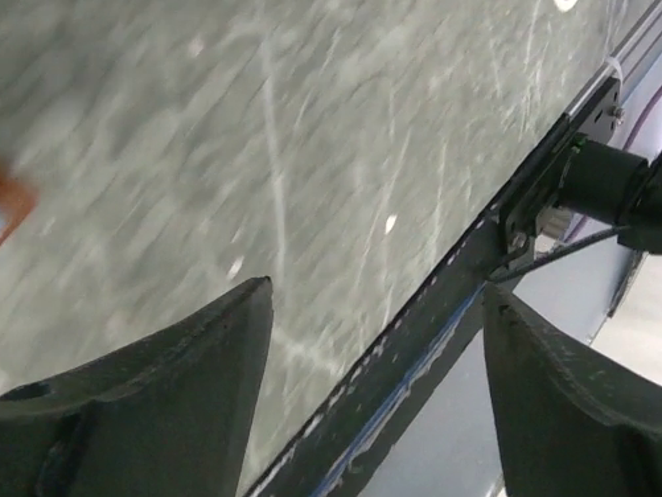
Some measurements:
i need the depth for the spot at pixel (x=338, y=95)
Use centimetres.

25.4 centimetres.

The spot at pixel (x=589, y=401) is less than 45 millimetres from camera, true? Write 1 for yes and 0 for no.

0

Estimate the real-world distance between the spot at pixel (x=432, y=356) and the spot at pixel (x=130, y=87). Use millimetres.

311 millimetres.

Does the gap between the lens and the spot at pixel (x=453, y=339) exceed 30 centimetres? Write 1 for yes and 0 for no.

1

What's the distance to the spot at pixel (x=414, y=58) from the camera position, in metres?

0.281 metres.

